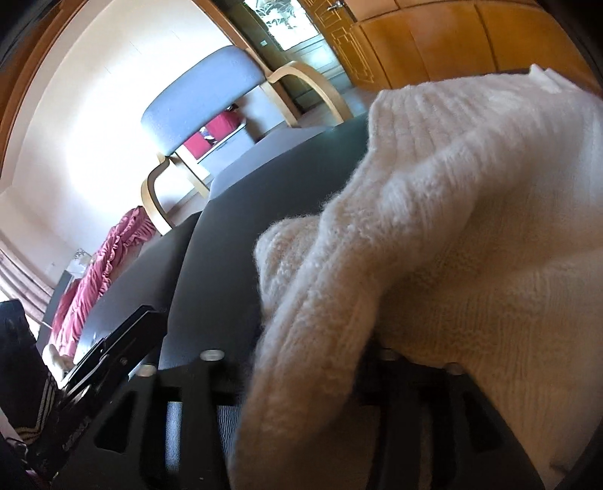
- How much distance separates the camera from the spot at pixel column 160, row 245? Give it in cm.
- roughly 45.8 centimetres
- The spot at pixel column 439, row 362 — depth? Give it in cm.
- roughly 7.5 centimetres
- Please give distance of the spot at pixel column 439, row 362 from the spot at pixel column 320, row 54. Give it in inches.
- roughly 131.8 inches
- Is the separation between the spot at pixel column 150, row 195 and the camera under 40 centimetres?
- no
